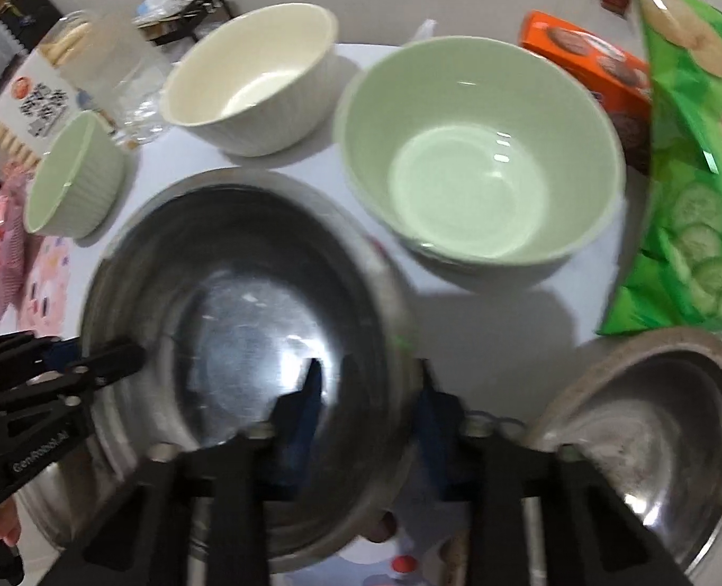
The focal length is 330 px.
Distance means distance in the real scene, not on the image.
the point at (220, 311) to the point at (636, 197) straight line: 26.1 cm
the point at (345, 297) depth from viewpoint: 13.2 cm
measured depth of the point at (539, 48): 11.4 cm
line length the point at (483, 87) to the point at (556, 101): 3.9 cm
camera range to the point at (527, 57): 10.8 cm
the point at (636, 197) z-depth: 14.2 cm
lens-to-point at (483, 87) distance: 13.3 cm
